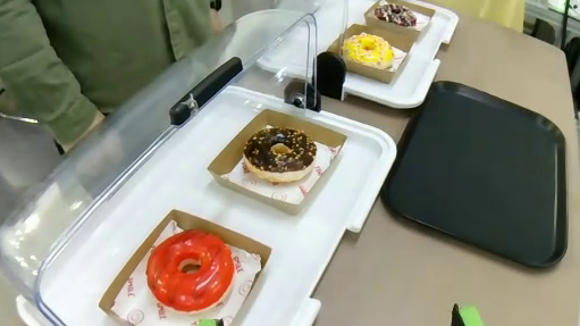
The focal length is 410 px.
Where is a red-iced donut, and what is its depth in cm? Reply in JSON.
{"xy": [185, 289], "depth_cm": 38.6}
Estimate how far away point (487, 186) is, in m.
0.55
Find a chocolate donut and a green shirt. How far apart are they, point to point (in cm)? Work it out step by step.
Chocolate donut: at (278, 152), depth: about 52.1 cm
Green shirt: at (84, 7), depth: about 47.9 cm
Offset in the image plane: about 36.4 cm
Depth offset = 52.1 - 47.9 = 4.2 cm
Distance = sqrt(offset in the image plane^2 + depth offset^2) = sqrt(36.4^2 + 4.2^2) = 36.6 cm
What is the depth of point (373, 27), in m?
0.79
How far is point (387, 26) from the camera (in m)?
0.79
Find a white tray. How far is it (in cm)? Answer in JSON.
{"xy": [175, 180], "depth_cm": 52.1}
